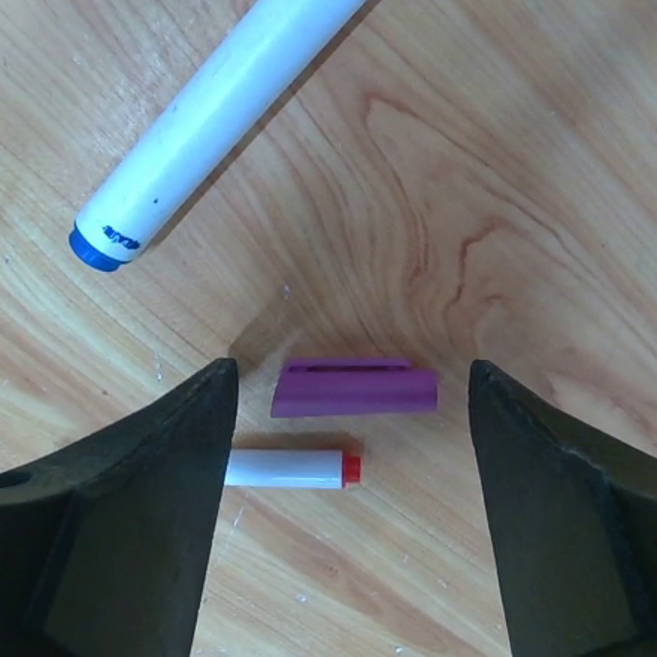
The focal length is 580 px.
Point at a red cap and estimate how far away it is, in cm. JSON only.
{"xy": [350, 462], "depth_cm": 15.8}
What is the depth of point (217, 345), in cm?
15.0
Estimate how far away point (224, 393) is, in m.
0.136
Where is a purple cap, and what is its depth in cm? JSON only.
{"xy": [317, 387], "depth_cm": 14.5}
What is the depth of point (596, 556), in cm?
7.1
